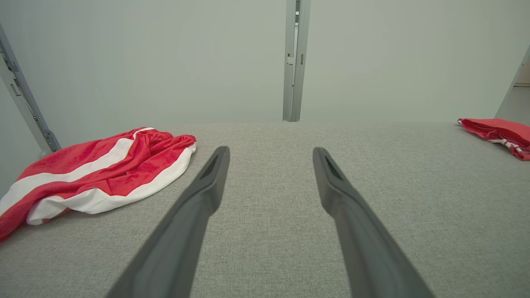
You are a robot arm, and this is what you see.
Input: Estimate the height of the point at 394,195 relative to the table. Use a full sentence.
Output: Measured up from the table, the point at 394,195 is at 0.0 centimetres.
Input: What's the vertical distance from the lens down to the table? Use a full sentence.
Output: The lens's height over the table is 21.7 centimetres.
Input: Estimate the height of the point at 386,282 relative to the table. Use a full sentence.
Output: The point at 386,282 is 15.7 centimetres above the table.
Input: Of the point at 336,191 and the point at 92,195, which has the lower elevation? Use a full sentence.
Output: The one that's lower is the point at 92,195.
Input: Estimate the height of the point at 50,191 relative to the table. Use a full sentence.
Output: Relative to the table, the height of the point at 50,191 is 3.6 centimetres.
